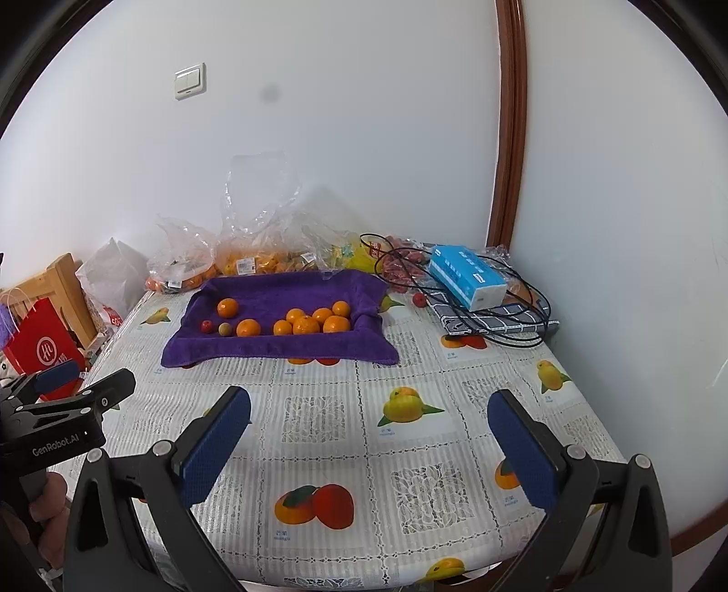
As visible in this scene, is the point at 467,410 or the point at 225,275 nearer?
the point at 467,410

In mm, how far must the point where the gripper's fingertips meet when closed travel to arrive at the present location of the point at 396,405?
241

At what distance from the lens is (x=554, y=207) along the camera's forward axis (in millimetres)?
487

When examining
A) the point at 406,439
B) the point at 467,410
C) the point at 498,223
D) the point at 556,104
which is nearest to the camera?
the point at 406,439

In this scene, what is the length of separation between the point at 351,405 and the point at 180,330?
0.319 metres

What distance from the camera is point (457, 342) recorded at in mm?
444

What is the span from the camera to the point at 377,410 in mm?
344

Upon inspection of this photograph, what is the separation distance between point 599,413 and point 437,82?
803 millimetres

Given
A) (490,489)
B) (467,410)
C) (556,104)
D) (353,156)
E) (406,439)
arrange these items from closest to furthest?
(490,489) → (406,439) → (467,410) → (556,104) → (353,156)

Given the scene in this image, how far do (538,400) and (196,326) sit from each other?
0.576 metres

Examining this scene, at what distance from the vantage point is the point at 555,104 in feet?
1.249

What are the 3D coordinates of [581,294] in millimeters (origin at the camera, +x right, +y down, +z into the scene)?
(414, -28, 435)

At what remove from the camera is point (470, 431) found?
310 mm

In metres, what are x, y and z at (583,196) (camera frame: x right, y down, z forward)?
(0.411, -0.217, 0.390)

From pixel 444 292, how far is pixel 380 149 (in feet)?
1.236

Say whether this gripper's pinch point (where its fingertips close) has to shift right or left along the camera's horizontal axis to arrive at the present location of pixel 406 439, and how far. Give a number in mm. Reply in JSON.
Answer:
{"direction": "right", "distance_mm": 42}

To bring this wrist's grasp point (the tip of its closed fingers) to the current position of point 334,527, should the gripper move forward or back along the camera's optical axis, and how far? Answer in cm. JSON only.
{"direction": "forward", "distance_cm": 8.7}

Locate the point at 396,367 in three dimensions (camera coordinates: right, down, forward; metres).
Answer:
(0.040, 0.085, 0.406)

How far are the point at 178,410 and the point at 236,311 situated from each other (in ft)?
0.734

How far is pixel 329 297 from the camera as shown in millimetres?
552

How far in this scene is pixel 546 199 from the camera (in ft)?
1.676

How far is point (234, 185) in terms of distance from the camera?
447 millimetres

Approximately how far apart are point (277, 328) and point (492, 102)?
0.741 metres

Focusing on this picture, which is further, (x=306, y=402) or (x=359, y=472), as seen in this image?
(x=306, y=402)

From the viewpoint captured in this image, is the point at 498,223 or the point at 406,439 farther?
the point at 498,223

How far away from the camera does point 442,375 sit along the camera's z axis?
1.281 feet

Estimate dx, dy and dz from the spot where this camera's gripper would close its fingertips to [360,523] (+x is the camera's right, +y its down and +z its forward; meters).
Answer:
(-0.011, 0.178, 0.093)
